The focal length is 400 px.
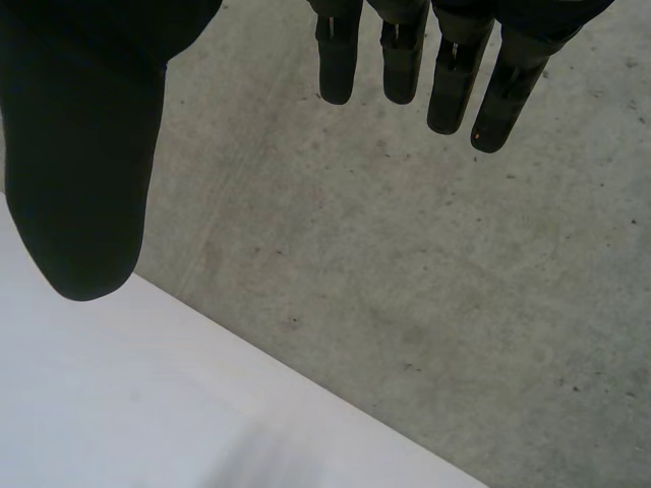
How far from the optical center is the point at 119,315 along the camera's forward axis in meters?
0.612

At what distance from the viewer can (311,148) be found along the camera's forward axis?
2.140ft

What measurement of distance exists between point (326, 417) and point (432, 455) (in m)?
0.194

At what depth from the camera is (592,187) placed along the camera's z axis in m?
0.572

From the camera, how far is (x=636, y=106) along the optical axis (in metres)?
0.551

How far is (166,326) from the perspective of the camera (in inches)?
25.03

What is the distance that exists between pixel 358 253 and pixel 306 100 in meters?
0.262

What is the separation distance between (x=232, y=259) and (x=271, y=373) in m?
0.202

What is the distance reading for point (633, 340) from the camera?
57.6 cm

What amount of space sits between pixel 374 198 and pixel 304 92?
20.6 cm

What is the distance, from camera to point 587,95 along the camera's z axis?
56.3 cm

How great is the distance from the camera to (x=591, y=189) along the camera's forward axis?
57.2cm

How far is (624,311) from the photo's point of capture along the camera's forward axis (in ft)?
1.887

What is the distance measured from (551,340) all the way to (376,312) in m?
0.267

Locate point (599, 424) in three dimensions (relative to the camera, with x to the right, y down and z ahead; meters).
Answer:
(0.421, 0.279, 0.602)

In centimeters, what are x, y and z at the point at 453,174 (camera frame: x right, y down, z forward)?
(20.1, -10.1, 61.2)

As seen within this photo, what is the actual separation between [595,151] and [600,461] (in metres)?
0.466

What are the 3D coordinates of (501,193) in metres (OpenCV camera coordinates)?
(0.270, -0.071, 0.600)
